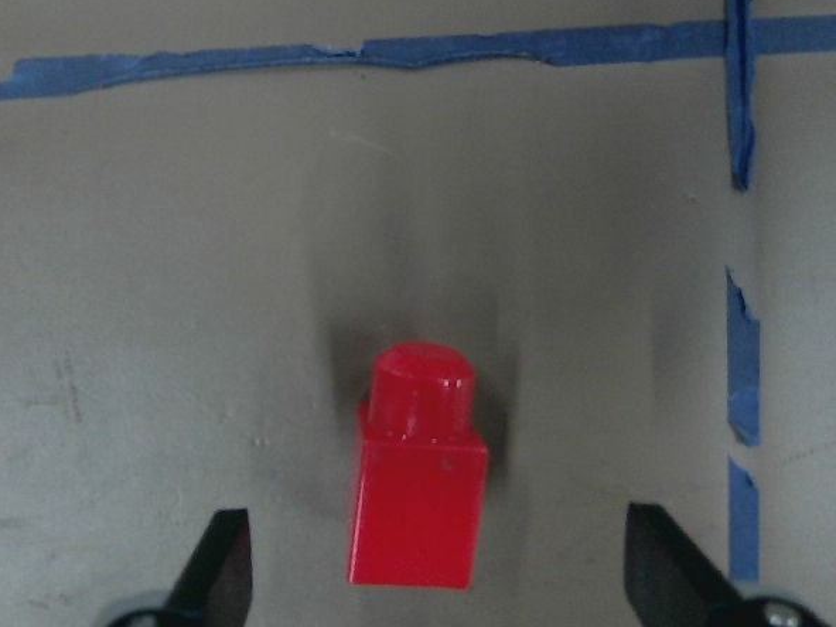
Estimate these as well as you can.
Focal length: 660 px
From the viewpoint of this photo, the red block is 15.9 cm away.
In the tool frame, the red block's up/down displacement from the approach line is 1.3 cm up.
